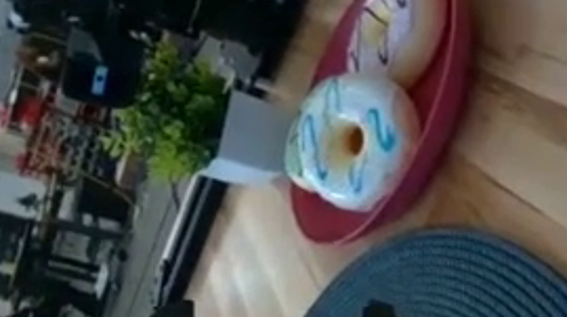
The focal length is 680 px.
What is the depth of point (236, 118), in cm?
60.5
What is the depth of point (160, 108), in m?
0.58
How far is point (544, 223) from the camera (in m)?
0.29
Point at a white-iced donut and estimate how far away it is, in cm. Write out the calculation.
Pixel: (358, 116)
Opposite edges: (358, 74), (358, 208)
Size in pixels = 208 − 74 = 134 px
Physical size ≈ 7.9 cm
Distance from the camera = focal length × physical size ÷ size in pixels = 680 × 7.9 ÷ 134 = 40.1 cm
